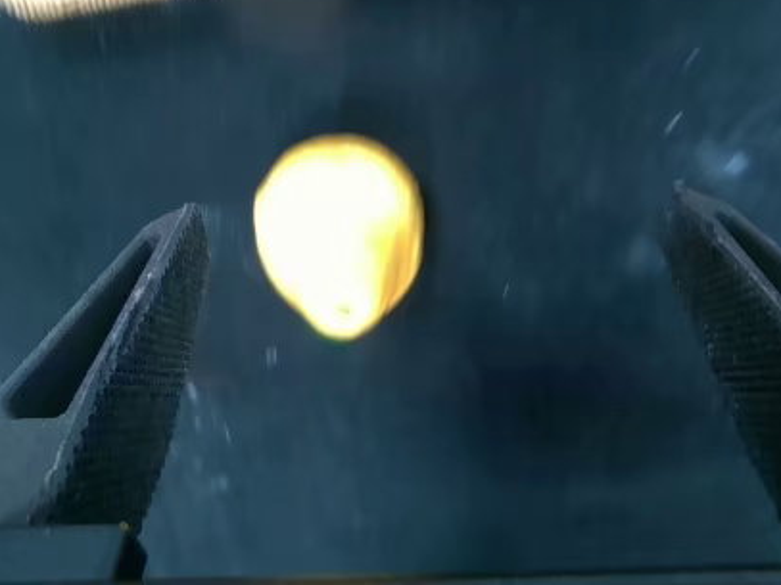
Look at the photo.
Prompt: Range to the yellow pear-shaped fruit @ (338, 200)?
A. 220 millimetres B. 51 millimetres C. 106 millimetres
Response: A

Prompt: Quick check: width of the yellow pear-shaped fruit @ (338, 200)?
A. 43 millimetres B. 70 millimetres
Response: B

